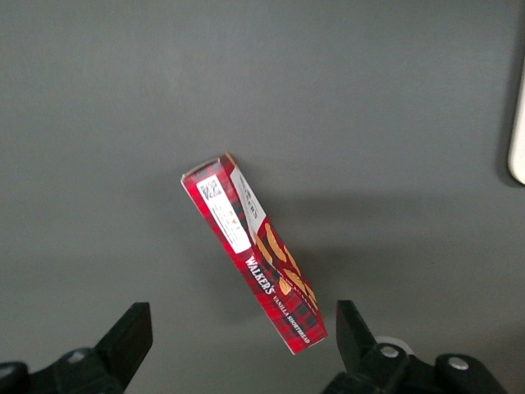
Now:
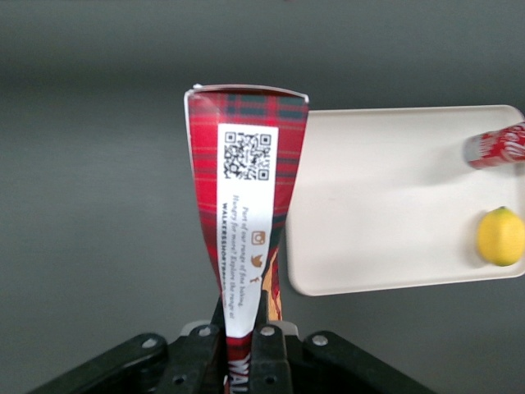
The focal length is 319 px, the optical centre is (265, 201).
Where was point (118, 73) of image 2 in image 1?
out of view
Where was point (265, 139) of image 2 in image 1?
moved
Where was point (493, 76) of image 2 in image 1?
out of view
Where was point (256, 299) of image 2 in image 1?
moved
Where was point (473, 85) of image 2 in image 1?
out of view
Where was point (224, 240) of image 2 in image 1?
moved
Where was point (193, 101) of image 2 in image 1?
moved
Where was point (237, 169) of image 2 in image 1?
moved
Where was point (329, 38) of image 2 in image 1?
out of view
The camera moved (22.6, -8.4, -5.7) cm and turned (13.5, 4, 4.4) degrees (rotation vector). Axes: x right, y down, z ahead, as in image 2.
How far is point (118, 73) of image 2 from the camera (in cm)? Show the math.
In image 1: out of view, so can't triangulate
Estimated depth ~ 44.7 cm
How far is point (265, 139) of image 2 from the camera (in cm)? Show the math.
In image 1: it moved, so can't triangulate
Estimated depth ~ 10.1 cm
